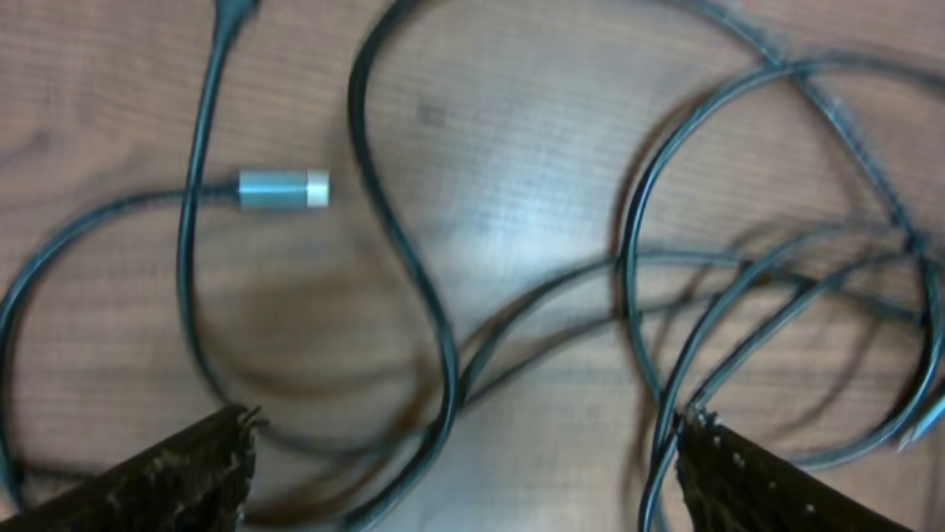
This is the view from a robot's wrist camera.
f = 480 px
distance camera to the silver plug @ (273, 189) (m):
0.164
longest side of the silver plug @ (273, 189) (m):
0.031
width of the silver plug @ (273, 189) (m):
0.013
